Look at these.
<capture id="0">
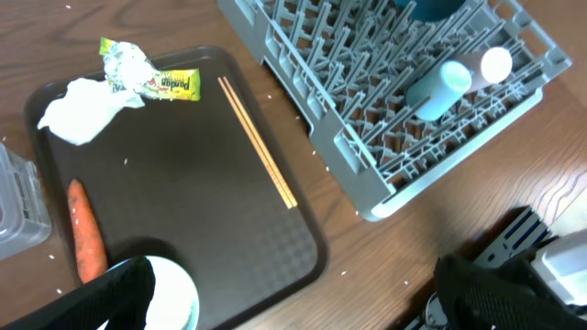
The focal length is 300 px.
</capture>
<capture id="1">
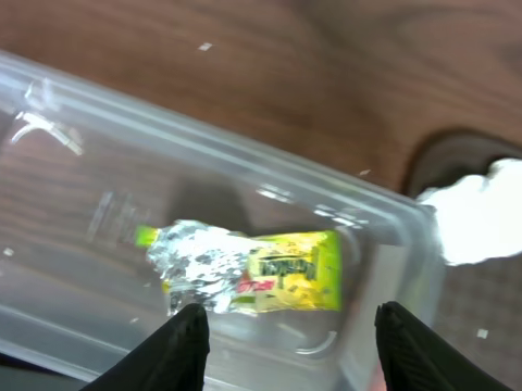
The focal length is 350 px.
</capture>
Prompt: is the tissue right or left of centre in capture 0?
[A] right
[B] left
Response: [B]

